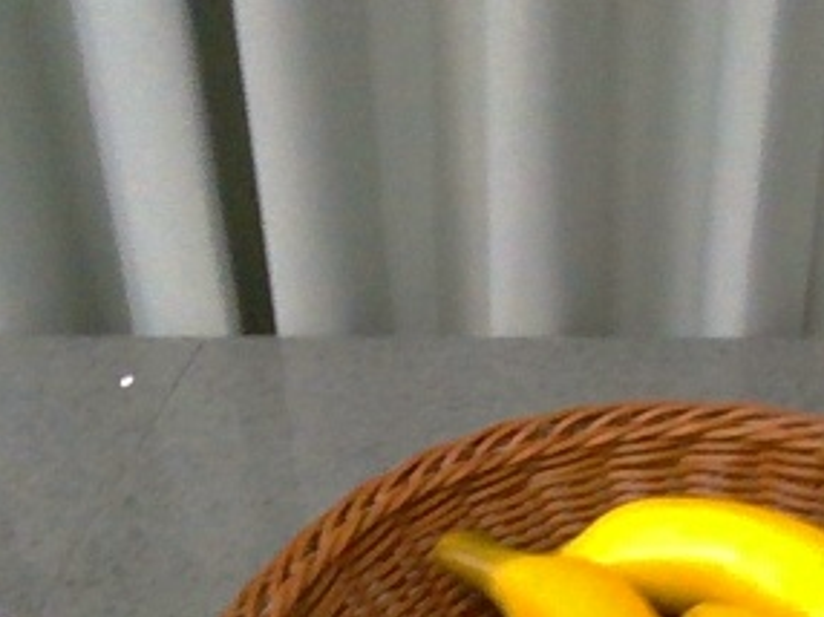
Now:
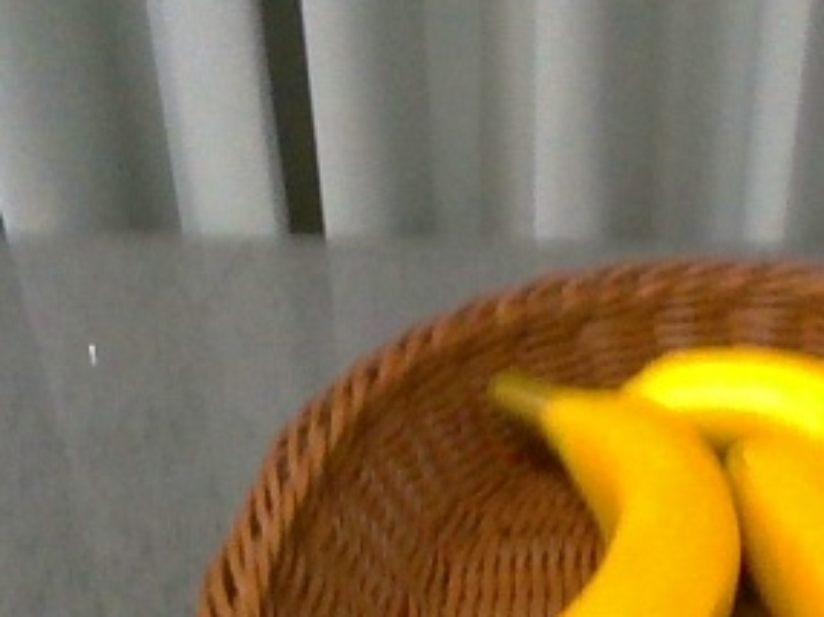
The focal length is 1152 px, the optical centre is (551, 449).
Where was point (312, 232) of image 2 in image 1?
[265, 334]
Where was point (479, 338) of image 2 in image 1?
[426, 496]
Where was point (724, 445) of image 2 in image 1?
[677, 611]
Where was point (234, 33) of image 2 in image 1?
[180, 139]
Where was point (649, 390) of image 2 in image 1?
[602, 543]
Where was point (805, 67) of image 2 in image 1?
[761, 167]
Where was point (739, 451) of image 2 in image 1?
out of view
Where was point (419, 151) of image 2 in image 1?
[372, 250]
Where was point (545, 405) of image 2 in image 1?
[493, 569]
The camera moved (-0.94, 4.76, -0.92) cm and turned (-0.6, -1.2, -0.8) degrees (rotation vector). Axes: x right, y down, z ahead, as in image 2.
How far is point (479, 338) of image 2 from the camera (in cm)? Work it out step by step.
Match in image 1: (426, 496)
Lens distortion: small
Without the rotation = (426, 496) rotated by (0.6, 1.2, 0.8) degrees = (450, 482)
Parallax in y = 482 - 338 = 144 px
Pixels from centre = 482 - 449 = 33 px
Depth = (focal length * move down - pixels from centre * move ahead) / parallax = (1152 * 4.76 - 33 * (-0.92)) / 144 = (5483.52 - (-30.36)) / 144 = 5513.88 / 144 = 38.3 cm
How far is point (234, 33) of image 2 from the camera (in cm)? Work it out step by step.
Match in image 1: (180, 139)
Lens distortion: small
Without the rotation = (180, 139) rotated by (0.6, 1.2, 0.8) degrees = (210, 123)
Parallax in y = 123 - 33 = 90 px
Pixels from centre = 123 - 449 = -326 px
Depth = (focal length * move down - pixels from centre * move ahead) / parallax = (1152 * 4.76 - (-326) * (-0.92)) / 90 = (5483.52 - 299.92) / 90 = 5183.6 / 90 = 57.6 cm
